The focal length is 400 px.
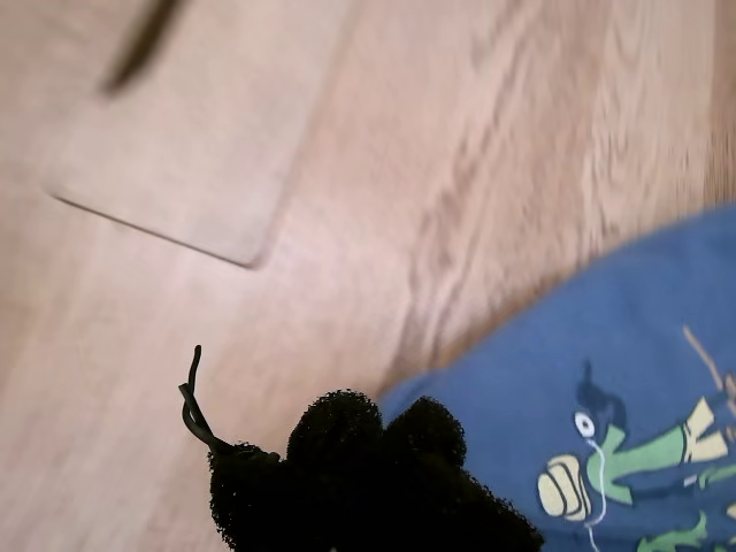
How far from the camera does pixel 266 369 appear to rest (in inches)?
6.14

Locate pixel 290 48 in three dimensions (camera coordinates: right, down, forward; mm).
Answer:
(-34, -97, 171)

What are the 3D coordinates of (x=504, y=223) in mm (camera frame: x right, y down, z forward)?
(62, -23, 184)

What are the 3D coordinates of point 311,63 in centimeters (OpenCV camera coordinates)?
(-2.6, -9.1, 17.2)

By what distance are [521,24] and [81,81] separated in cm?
19.8

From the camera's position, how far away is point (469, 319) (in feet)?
0.577

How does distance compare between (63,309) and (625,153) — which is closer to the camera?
(63,309)

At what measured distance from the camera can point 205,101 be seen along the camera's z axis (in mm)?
160

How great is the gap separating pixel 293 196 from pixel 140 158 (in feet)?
0.193

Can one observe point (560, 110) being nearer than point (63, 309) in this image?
No

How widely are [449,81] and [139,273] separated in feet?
0.509

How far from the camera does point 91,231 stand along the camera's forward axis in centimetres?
14.5

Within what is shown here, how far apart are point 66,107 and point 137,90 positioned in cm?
2.6

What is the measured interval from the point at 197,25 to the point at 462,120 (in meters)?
0.120

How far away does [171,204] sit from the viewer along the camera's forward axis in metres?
0.151

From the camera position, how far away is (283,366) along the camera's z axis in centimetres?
15.8

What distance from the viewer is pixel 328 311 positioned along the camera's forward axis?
16.4 centimetres

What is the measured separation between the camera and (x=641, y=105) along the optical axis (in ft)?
0.664

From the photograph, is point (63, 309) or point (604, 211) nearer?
point (63, 309)

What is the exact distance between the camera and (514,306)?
179mm

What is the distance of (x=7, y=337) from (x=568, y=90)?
25.7 centimetres
